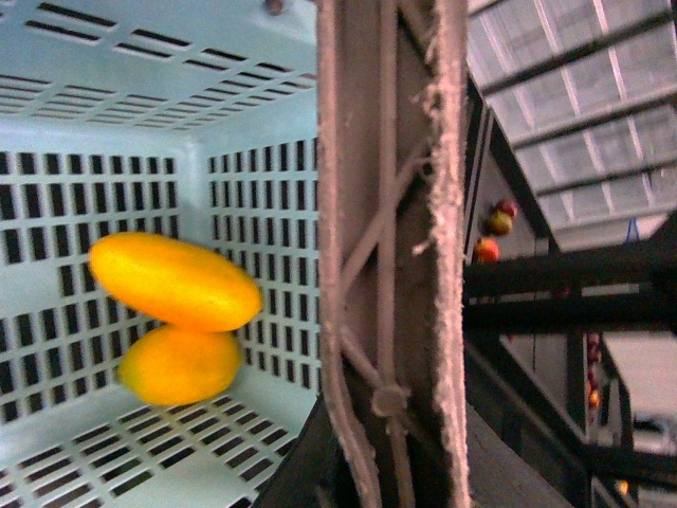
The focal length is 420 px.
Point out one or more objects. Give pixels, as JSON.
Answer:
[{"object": "lemon", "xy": [181, 364]}]

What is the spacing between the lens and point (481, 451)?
0.07 meters

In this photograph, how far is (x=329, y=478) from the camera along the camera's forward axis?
61 mm

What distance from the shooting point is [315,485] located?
60 mm

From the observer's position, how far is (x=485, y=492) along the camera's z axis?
5.9cm

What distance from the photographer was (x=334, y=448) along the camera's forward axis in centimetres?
6.6
